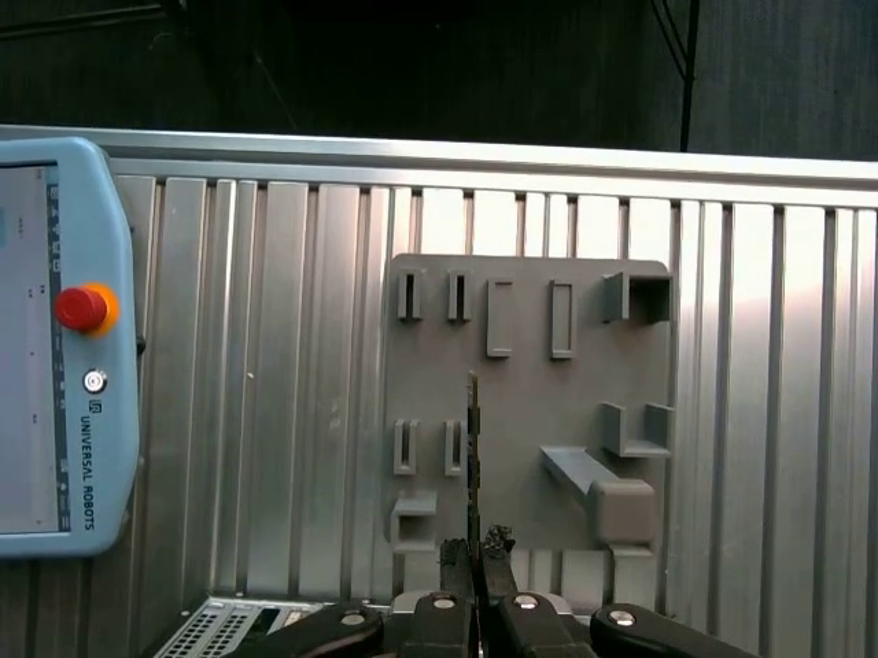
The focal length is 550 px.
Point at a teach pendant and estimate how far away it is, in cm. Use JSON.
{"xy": [41, 411], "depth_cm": 37.8}
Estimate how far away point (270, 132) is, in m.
1.234
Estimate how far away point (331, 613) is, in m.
0.107
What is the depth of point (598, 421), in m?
0.402
